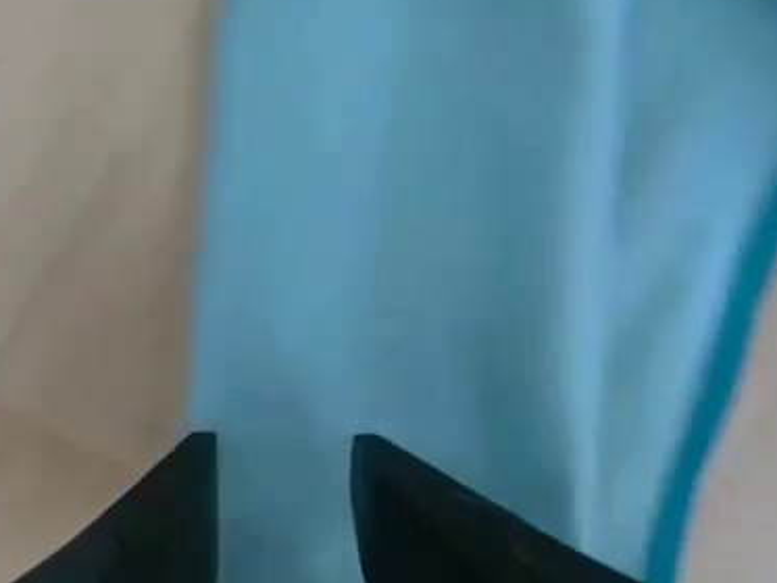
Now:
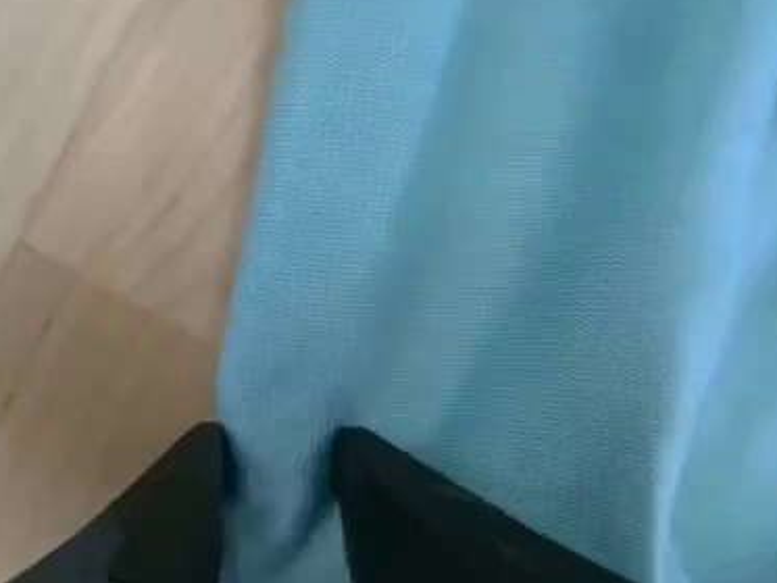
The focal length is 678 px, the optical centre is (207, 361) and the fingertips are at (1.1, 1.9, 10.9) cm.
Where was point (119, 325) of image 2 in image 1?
[65, 461]
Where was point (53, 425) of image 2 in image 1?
[6, 534]
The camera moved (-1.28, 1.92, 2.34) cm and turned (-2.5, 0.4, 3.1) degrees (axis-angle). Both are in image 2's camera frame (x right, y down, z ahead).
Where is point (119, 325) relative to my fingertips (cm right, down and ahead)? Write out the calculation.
Same point in image 1: (65, 461)
Lens distortion: small
Corrected for the turn = (65, 461) rotated by (2.5, -0.4, -3.1) degrees = (66, 439)
Parallax in y = 439 - 325 = 114 px
Pixels from centre = 439 - 361 = 78 px
Depth = (focal length * move down - pixels from centre * move ahead) / parallax = (678 * 1.92 - 78 * 2.34) / 114 = (1301.76 - 182.52) / 114 = 1119.24 / 114 = 9.8 cm
Right of the camera = (x - centre x) * depth / focal length = (119 - 207) * 9.8 / 678 = -1.3 cm
Down from the camera = (y - centre y) * depth / focal length = (325 - 361) * 9.8 / 678 = -0.5 cm
Offset = (right, down, depth) - fingertips = (-1.3, -0.5, 9.8) - (1.1, 1.9, 10.9) = (-2.4, -2.4, -1.1) cm
If I closed now, would that point be between the fingertips? no
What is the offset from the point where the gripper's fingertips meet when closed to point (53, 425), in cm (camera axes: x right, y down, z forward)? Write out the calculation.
Same point in image 1: (6, 534)
Lens distortion: small
Corrected for the turn = (6, 534) rotated by (2.5, -0.4, -3.1) degrees = (12, 514)
Parallax in y = 514 - 425 = 89 px
Pixels from centre = 514 - 361 = 153 px
Depth = (focal length * move down - pixels from centre * move ahead) / parallax = (678 * 1.92 - 153 * 2.34) / 89 = (1301.76 - 358.02) / 89 = 943.74 / 89 = 10.6 cm
Right of the camera = (x - centre x) * depth / focal length = (53 - 207) * 10.6 / 678 = -2.4 cm
Down from the camera = (y - centre y) * depth / focal length = (425 - 361) * 10.6 / 678 = 1.0 cm
Offset = (right, down, depth) - fingertips = (-2.4, 1.0, 10.6) - (1.1, 1.9, 10.9) = (-3.5, -0.9, -0.3) cm
If I closed now, would that point be between the fingertips? maybe
